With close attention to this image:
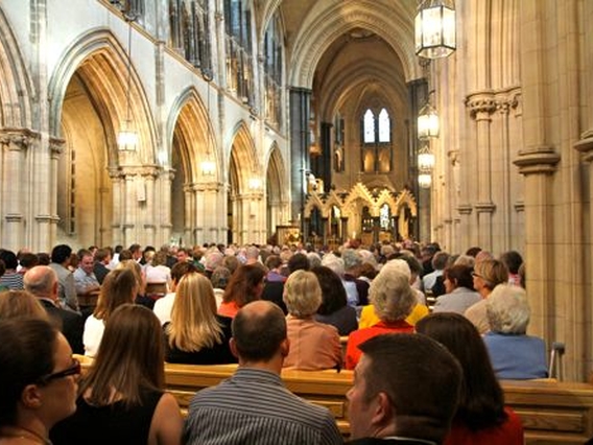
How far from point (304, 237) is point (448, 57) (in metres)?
18.9

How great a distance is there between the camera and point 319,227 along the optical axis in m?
36.8

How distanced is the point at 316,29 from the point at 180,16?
1681 cm

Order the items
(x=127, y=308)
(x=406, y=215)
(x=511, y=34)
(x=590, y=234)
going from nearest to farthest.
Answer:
(x=127, y=308)
(x=590, y=234)
(x=511, y=34)
(x=406, y=215)

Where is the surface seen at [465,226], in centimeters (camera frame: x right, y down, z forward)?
(327, 7, 1275)

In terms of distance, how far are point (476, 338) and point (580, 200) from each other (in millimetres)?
3270

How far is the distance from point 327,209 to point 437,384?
34892 mm

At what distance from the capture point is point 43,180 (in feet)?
45.3

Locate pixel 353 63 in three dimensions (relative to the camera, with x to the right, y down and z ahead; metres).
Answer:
(4.18, -11.69, 48.21)

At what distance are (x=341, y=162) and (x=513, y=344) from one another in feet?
165

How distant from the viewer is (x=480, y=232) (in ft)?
37.6

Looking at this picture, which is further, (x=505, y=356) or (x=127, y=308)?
(x=505, y=356)

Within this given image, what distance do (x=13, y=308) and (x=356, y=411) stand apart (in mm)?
2347

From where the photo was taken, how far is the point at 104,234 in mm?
23452

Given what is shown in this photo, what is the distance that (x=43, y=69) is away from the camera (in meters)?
13.9

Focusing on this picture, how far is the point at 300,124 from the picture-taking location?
37970 mm

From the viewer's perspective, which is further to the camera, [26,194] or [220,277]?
[26,194]

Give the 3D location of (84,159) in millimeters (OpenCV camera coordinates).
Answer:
(-7529, -2238, 23230)

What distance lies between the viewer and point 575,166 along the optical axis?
533cm

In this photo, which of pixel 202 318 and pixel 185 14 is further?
pixel 185 14

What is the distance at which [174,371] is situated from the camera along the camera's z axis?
3.90m

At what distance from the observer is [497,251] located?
11290 mm

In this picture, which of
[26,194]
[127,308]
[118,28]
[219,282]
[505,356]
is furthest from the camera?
[118,28]
